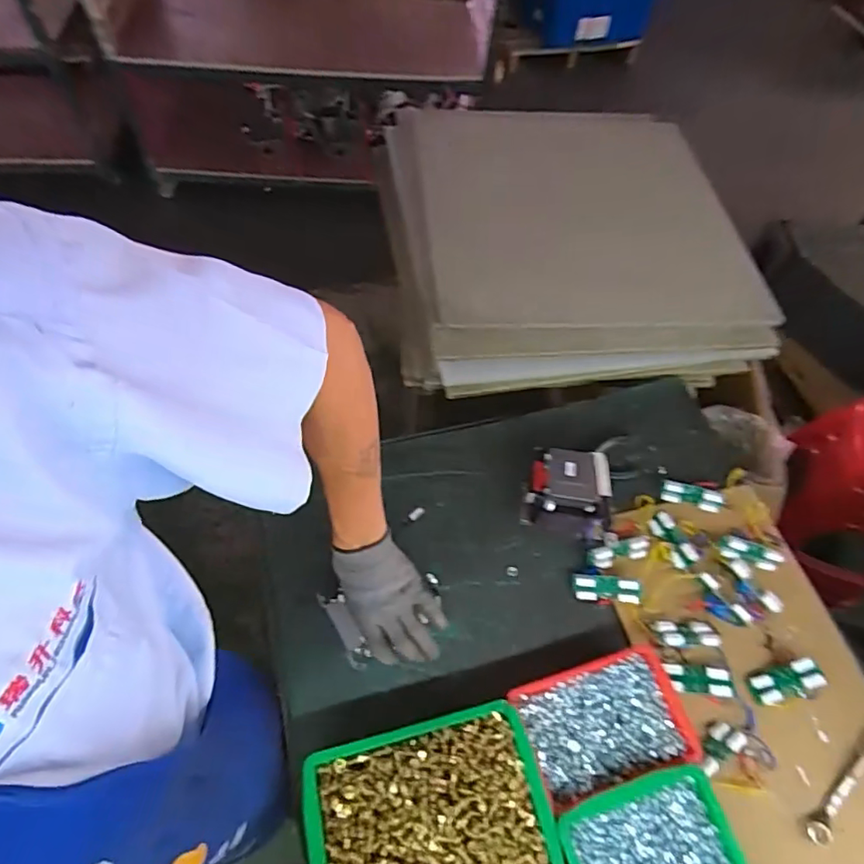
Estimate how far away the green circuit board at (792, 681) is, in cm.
71.2
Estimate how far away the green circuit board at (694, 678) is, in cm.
71.0
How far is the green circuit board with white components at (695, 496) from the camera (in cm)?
84.0
